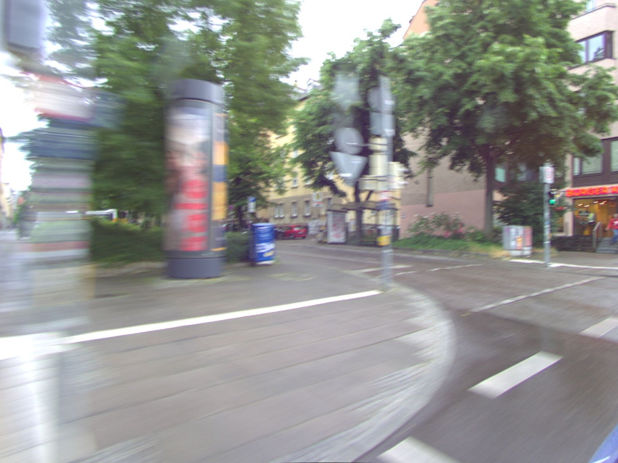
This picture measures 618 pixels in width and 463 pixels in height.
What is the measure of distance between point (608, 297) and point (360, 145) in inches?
245

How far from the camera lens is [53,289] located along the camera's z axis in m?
8.53

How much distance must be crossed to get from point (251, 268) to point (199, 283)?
2863 millimetres

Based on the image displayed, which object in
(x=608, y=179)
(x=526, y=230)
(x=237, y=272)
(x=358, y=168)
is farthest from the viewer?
(x=608, y=179)

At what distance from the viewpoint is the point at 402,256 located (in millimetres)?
17713

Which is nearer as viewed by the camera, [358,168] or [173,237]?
[358,168]

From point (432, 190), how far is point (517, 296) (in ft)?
79.3

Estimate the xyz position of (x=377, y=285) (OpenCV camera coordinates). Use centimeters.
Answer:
(167, 125, 925)

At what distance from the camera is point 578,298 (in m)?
7.67

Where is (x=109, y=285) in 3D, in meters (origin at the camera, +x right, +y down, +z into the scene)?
(-4.60, 1.19, 9.14)

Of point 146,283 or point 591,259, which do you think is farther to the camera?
point 591,259

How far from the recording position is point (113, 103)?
84.7 inches

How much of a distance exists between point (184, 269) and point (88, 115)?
7717 mm

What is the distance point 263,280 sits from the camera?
9.77 meters

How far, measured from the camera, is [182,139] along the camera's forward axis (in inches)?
378

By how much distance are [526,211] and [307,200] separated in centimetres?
2848

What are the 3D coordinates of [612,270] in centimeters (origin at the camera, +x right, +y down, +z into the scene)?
(1000, 123, 1212)

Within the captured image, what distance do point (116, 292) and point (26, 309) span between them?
1.70m

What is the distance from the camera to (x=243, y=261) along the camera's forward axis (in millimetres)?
13314

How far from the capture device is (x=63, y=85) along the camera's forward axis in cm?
211

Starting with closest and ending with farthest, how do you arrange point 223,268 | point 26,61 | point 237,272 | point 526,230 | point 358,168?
point 26,61 < point 358,168 < point 237,272 < point 223,268 < point 526,230

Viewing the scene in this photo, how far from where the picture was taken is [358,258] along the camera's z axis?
54.2 ft

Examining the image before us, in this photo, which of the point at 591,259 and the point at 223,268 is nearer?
the point at 223,268
